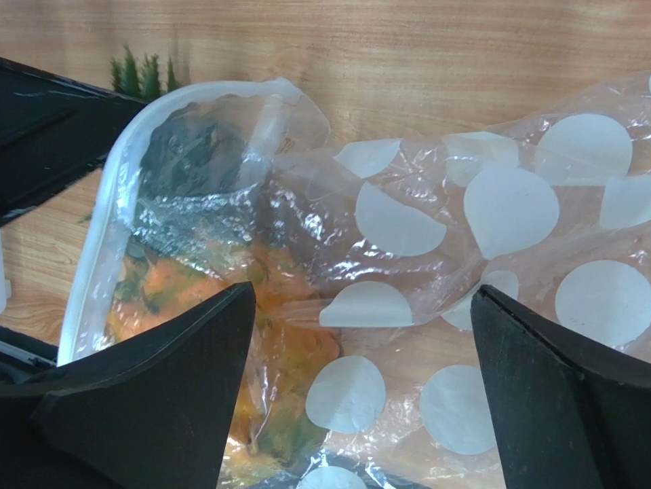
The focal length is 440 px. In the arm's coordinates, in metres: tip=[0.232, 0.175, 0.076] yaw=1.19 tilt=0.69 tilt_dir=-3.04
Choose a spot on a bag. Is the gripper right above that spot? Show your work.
Bag: pixel (504, 204)
Spot straight below the gripper: (405, 249)
Offset right in the picture ≈ 0.041 m
Offset up in the picture ≈ 0.022 m
Picture right, in the arm's axes = (cos(yaw), sin(yaw)) = (cos(1.19), sin(1.19)) = (0.372, 0.928)
Picture up, in the arm's axes = (-sin(yaw), cos(yaw)) = (-0.928, 0.372)
Move = offset right * picture right + offset up * picture up = 0.041 * (0.372, 0.928) + 0.022 * (-0.928, 0.372) = (-0.005, 0.046) m
Goal = tip + move = (0.232, 0.175) + (-0.005, 0.046) = (0.227, 0.221) m
Length of the move = sqrt((-0.005)^2 + 0.046^2) = 0.046 m
Lined up (within 0.02 m)? 0.046 >= 0.02, so no
